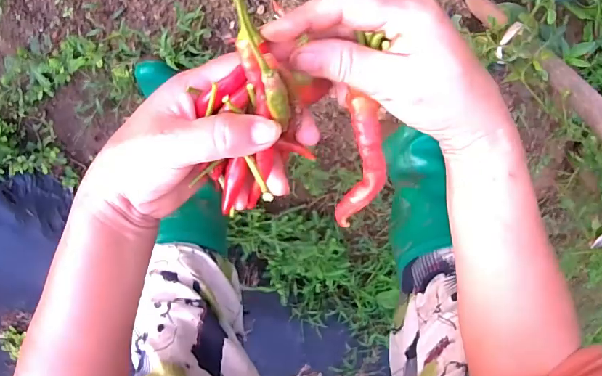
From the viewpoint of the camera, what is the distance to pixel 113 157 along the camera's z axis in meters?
0.24

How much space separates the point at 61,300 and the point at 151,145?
11.1 cm

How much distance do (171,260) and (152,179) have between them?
0.32 metres

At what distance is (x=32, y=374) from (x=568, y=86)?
0.49 metres

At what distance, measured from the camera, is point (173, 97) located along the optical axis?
0.800 feet

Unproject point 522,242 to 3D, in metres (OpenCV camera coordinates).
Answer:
(0.134, 0.032, 0.246)

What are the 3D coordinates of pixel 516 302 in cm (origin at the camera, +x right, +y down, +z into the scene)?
(13.7, 7.2, 25.4)

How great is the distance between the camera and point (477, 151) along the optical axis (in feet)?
0.77

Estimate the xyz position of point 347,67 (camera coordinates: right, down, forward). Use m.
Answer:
(0.024, -0.061, 0.221)

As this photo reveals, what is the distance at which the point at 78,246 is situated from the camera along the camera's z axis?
0.24 m

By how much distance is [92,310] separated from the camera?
0.779 ft

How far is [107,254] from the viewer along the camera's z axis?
24.5 centimetres

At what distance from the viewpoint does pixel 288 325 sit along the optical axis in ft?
3.42

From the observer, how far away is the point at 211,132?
222 millimetres

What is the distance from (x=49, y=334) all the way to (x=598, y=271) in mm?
848

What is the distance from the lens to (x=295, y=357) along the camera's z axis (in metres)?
1.11
